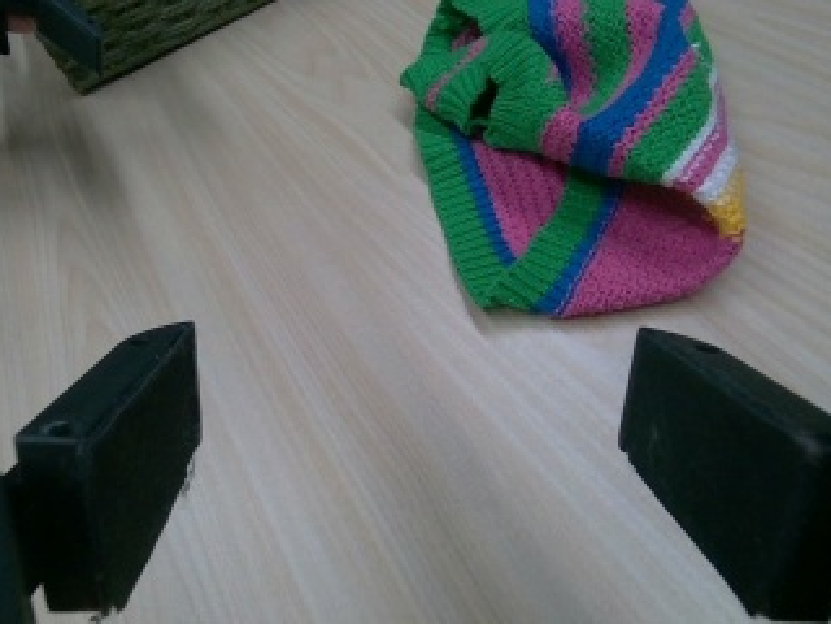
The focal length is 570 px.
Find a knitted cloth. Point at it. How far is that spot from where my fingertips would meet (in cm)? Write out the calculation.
Where the fingertips would meet: at (399, 344), depth: about 11.2 cm
Knitted cloth: at (580, 154), depth: about 20.4 cm
Ahead = object depth - fingertip depth = 20.4 - 11.2 = 9.2 cm
Right of the fingertips: about 7.3 cm
Down from the fingertips: about -6.3 cm
Distance = sqrt(ahead^2 + right^2 + down^2) = sqrt(9.2^2 + 7.3^2 + (-6.3)^2) = 13.3 cm
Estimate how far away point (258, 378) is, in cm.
22.6
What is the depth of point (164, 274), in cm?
27.2
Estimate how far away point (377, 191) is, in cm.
27.0
